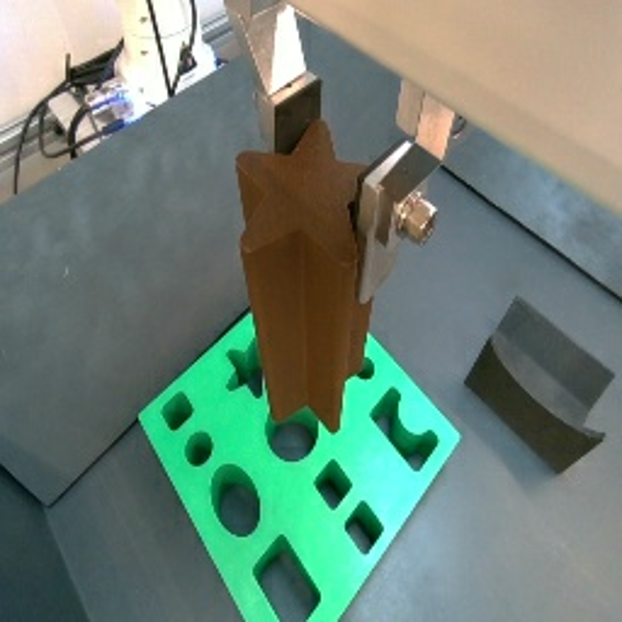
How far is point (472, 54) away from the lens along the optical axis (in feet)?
0.212

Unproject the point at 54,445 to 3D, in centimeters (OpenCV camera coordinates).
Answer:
(-25.2, 10.0, 38.2)

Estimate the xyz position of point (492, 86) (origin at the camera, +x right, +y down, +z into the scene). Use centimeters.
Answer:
(3.2, -2.9, 6.5)

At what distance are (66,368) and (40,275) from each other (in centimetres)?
7.3

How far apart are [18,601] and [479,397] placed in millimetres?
459

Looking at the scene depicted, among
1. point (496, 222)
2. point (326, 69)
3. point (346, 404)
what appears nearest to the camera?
point (346, 404)

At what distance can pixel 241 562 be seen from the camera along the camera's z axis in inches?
12.66

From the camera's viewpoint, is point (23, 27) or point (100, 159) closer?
point (100, 159)

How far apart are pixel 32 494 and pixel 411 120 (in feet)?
1.465

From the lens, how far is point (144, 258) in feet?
1.387

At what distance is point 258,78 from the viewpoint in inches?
5.08

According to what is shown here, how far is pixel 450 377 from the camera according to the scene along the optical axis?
45.9 centimetres

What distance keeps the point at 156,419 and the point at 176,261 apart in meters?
0.141

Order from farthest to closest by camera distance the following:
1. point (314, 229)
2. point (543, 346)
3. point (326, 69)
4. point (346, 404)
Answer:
point (326, 69) → point (543, 346) → point (346, 404) → point (314, 229)

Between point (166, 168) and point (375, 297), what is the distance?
28.6 centimetres

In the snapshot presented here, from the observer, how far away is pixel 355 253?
0.111 m

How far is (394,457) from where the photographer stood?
364 millimetres

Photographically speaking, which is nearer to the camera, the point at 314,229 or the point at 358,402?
the point at 314,229

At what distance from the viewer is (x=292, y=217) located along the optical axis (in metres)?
0.118

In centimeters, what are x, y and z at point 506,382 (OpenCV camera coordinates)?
(21.8, 5.6, 40.5)

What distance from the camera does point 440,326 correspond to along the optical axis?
1.616ft

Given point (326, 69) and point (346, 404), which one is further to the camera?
point (326, 69)

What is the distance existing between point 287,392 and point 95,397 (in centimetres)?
32.2
